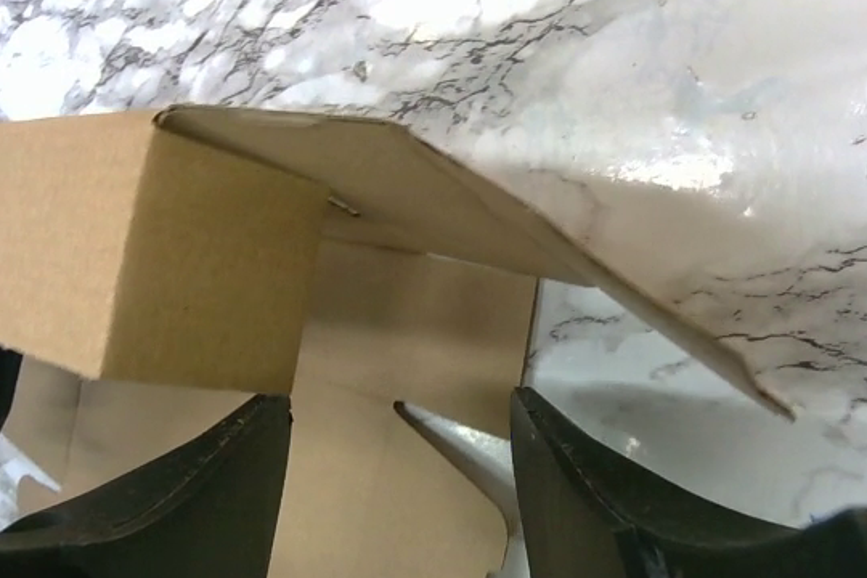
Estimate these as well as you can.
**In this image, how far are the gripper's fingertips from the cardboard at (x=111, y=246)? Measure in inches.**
2.7 inches

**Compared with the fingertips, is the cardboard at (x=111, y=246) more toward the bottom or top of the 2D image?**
top

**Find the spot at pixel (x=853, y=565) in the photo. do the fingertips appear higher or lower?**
higher

